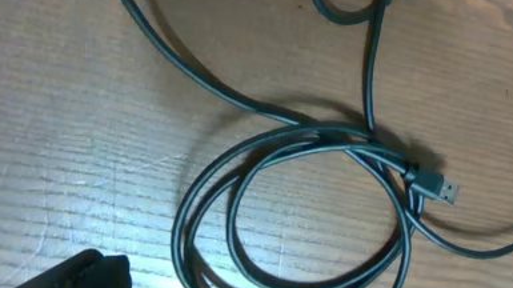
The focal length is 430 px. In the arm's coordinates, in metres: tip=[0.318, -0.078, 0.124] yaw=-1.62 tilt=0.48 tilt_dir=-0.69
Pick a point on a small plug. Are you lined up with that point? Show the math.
Small plug: at (431, 184)
Where the gripper would land: (245, 163)
Offset right in the picture ~ 0.100 m
Offset up in the picture ~ -0.014 m
Picture right, in the arm's axes = (cos(yaw), sin(yaw)) = (cos(-1.62), sin(-1.62)) = (-0.049, -0.999)
Picture up, in the arm's axes = (-sin(yaw), cos(yaw)) = (0.999, -0.049)
Move = offset right * picture right + offset up * picture up = 0.100 * (-0.049, -0.999) + (-0.014) * (0.999, -0.049) = (-0.019, -0.099) m
Target = tip + move = (0.318, -0.078) + (-0.019, -0.099) = (0.299, -0.177) m
Length of the move = sqrt((-0.019)**2 + (-0.099)**2) = 0.101 m
Lined up (within 0.02 m)? 0.101 >= 0.02, so no
